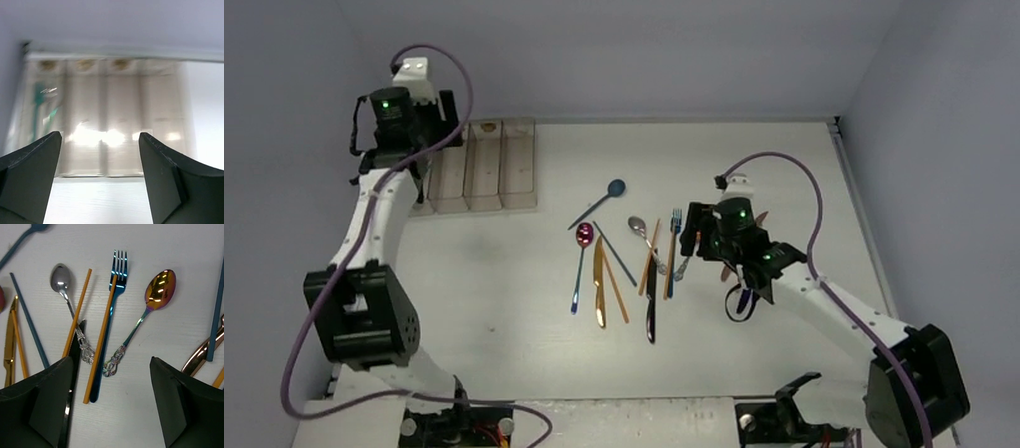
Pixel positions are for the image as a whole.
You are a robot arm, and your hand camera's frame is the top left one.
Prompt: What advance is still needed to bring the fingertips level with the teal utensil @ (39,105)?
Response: Approx. 20cm

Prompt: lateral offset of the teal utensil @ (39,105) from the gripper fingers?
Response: Left 15cm

